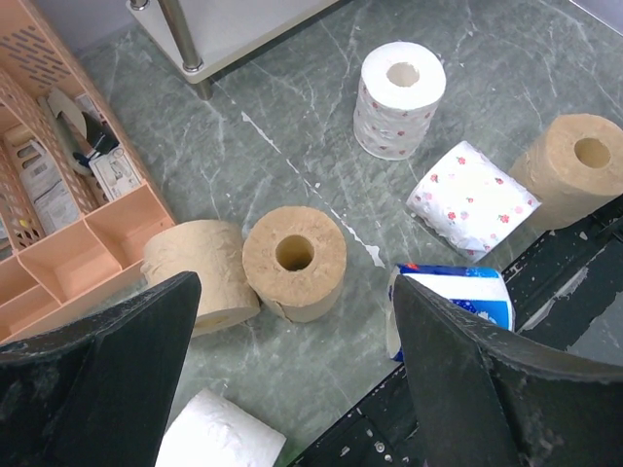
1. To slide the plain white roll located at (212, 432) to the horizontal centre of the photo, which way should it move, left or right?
right
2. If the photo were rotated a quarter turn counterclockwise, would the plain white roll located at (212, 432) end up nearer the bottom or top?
bottom
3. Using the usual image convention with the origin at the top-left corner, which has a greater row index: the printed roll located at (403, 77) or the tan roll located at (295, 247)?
the tan roll
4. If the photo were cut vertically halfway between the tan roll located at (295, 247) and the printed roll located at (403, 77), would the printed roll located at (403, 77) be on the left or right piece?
right
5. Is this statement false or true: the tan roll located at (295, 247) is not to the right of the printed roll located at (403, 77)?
true
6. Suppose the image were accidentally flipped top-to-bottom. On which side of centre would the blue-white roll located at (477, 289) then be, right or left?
right
